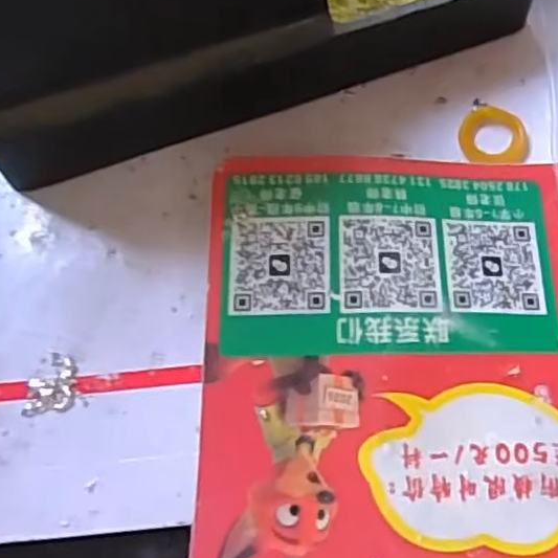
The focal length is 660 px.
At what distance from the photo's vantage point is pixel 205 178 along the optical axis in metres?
0.176

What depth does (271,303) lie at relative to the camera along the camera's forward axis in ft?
0.522

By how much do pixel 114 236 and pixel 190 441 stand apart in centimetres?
5.5

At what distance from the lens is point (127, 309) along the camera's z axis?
167 mm

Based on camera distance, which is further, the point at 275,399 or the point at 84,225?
the point at 84,225

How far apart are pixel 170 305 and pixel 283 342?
30 millimetres

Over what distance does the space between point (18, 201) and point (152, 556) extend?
9.2 centimetres

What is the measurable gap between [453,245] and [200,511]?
0.083 metres

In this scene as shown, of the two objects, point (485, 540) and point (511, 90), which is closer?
point (485, 540)

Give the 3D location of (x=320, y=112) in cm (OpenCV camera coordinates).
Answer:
(1.2, -4.7, 18.1)

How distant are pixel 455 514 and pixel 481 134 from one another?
9.5 cm

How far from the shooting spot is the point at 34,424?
161mm

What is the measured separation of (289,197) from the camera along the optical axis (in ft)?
0.538

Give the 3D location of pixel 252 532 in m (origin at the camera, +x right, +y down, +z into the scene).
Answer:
(-0.005, 0.052, 0.147)

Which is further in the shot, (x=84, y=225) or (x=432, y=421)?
(x=84, y=225)

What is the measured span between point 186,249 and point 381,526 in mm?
78

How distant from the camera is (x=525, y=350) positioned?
15.3 cm

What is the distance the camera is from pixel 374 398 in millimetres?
151

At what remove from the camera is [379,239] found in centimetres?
15.9

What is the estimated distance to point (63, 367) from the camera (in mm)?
164

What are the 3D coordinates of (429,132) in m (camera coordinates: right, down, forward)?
(0.042, -0.040, 0.176)
